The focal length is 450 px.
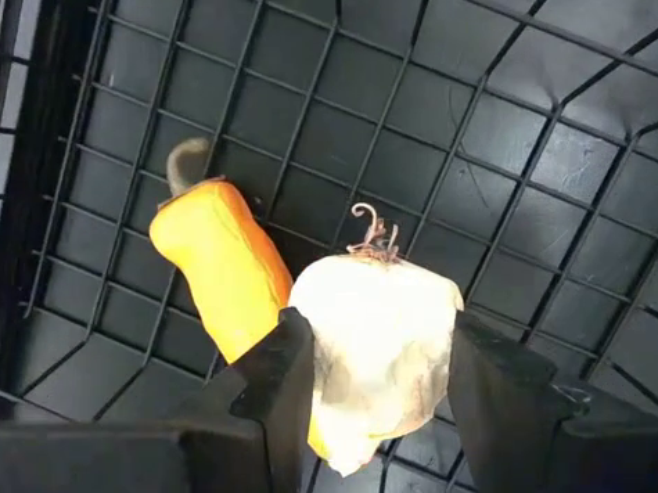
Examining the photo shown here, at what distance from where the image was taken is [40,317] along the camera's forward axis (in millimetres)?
203

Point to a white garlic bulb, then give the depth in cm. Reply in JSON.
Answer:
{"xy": [376, 337], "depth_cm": 9.6}

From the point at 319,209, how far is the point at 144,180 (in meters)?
0.07

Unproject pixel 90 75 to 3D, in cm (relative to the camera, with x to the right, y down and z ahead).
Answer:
(-9.3, -6.7, 17.7)

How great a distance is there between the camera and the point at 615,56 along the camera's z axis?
0.387 feet

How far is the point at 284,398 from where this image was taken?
7.0 centimetres

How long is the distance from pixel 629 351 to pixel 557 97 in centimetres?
10.1

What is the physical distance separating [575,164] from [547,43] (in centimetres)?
4.4

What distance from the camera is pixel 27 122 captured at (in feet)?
0.56

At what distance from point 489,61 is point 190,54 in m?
0.11

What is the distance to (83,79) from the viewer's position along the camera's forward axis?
175 millimetres

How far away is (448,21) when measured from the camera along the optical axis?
15.8 cm

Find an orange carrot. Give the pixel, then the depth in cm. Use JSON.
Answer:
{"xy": [214, 267], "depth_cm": 14.8}

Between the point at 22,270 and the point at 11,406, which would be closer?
the point at 22,270

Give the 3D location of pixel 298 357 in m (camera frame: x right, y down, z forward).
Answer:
(-0.005, 0.020, 0.079)

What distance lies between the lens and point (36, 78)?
16.7cm

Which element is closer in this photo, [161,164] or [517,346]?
[517,346]

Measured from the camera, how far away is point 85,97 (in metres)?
0.18

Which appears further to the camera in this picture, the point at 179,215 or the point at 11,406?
the point at 11,406
